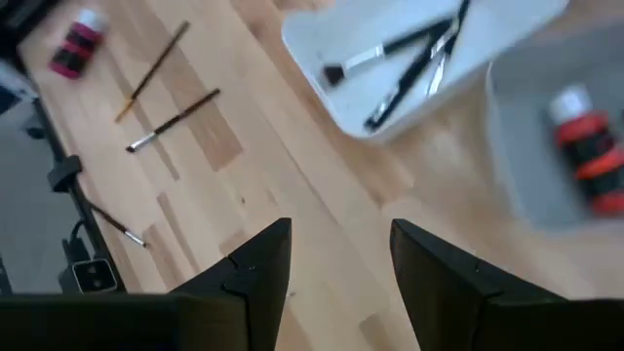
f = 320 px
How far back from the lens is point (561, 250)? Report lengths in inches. approx. 10.8 in
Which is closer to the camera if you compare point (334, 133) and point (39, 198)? point (334, 133)
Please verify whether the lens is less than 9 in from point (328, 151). no
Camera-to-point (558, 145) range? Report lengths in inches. approx. 10.9 in
